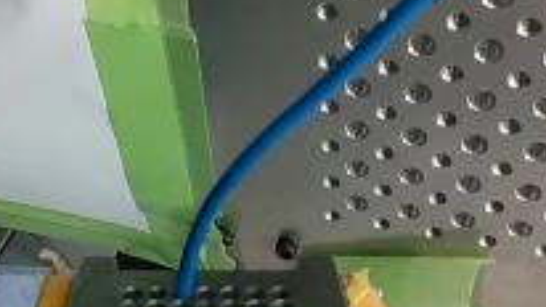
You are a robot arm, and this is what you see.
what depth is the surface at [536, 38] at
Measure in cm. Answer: roughly 25.5 centimeters
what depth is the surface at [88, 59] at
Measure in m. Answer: roughly 0.313 meters
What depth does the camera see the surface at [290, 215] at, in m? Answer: roughly 0.349 meters
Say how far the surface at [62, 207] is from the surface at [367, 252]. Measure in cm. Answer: roughly 15.7 centimeters
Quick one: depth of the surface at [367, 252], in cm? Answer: roughly 35.3 centimeters
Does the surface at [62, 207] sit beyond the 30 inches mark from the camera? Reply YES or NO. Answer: NO
